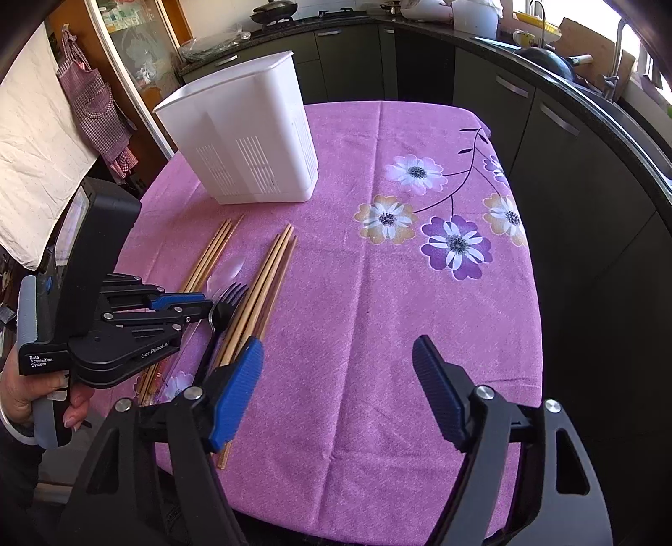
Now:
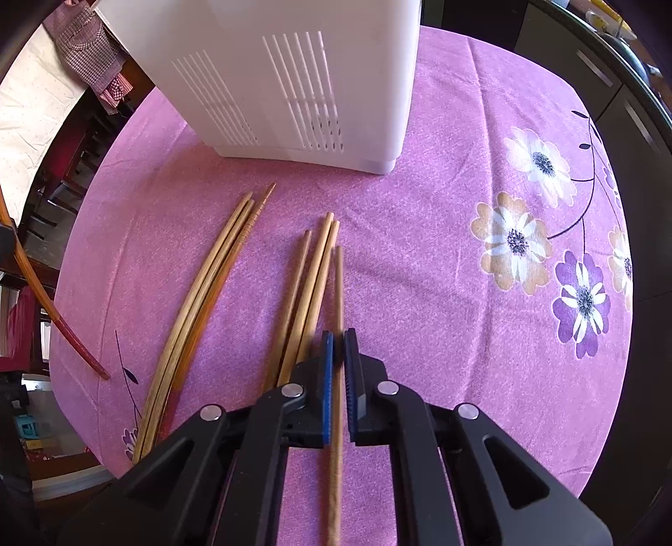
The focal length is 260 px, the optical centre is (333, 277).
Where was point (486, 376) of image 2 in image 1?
[370, 292]
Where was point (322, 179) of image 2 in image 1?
[274, 209]
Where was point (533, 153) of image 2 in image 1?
[409, 168]
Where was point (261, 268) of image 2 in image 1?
[241, 254]
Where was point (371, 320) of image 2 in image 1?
[296, 269]
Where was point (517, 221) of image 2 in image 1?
[388, 208]
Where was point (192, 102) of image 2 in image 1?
[205, 170]
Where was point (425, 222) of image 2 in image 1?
[327, 219]
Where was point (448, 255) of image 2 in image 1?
[339, 232]
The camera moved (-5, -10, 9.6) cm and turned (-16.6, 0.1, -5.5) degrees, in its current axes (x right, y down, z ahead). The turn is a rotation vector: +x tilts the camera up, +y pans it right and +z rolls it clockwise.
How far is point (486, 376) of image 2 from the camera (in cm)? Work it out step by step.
Match in image 1: (370, 292)
Lens distortion: too large to triangulate
Depth by eye ≈ 11.5 cm
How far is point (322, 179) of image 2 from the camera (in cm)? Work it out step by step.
Match in image 1: (274, 209)
Lens distortion: small
Corrected for the turn = (274, 209) rotated by (16.6, -0.1, 5.5) degrees = (277, 113)
Parallax in y = 113 - 179 = -66 px
Pixels from centre = 113 - 277 = -164 px
Depth = (focal length · move down - pixels from centre · move ahead) / parallax = (260 · (-10) - (-164) · 9.6) / (-66) = (-2600 - (-1574.4)) / (-66) = -1025.6 / (-66) = 15.5 cm
